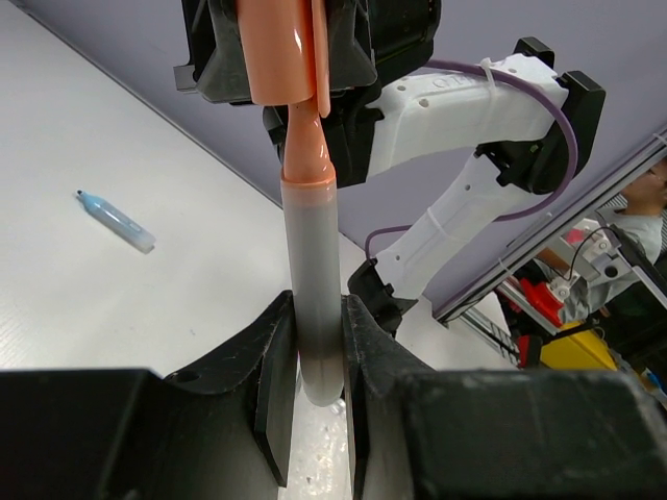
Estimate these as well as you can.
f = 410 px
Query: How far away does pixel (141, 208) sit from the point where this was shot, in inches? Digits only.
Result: 21.1
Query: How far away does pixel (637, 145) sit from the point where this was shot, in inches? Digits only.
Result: 27.6
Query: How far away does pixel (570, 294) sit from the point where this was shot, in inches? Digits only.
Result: 59.6
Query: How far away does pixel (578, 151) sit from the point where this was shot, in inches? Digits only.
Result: 14.6
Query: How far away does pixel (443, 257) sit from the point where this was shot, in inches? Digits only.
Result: 19.3
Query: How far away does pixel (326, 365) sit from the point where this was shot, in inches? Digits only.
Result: 4.8
